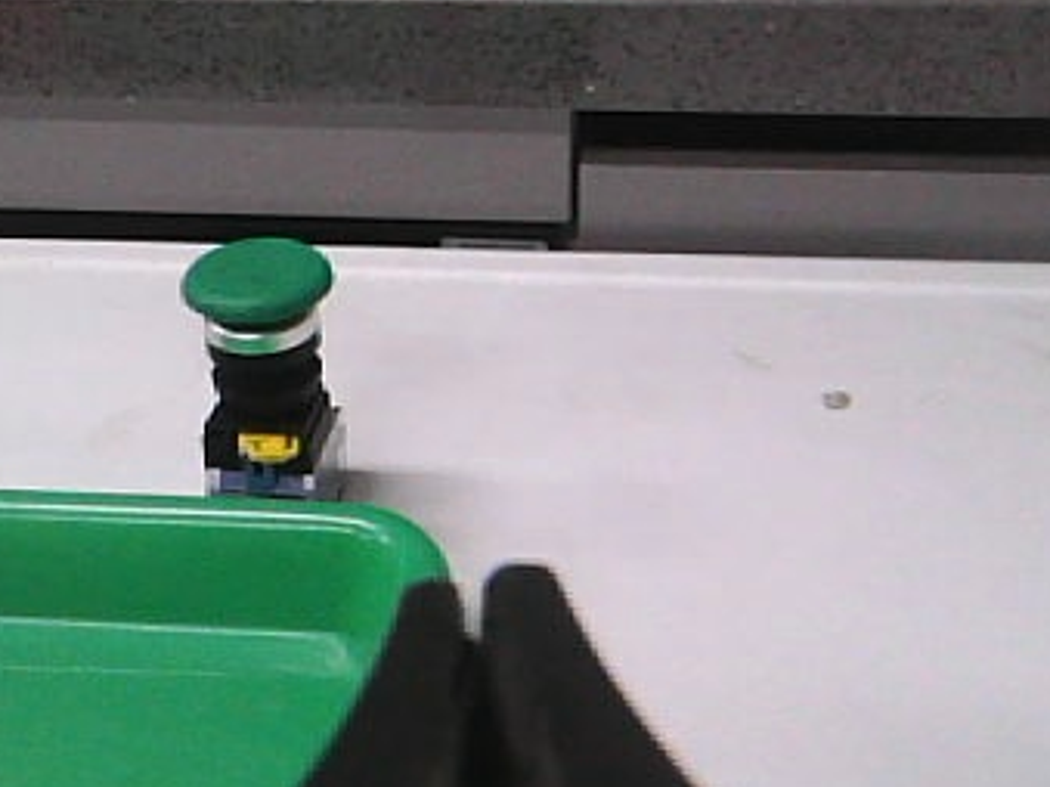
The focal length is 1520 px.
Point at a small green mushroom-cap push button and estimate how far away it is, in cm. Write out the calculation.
Position in the image: (258, 280)
Endpoints: (184, 285), (329, 285)
Apparent size = 329 - 184 = 145 px
True size ≈ 3.6 cm
Distance from the camera = focal length * true size / apparent size = 1520 * 3.6 / 145 = 37.7 cm
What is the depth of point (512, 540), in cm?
40.9
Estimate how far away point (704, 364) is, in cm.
48.2
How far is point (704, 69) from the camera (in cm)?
50.4
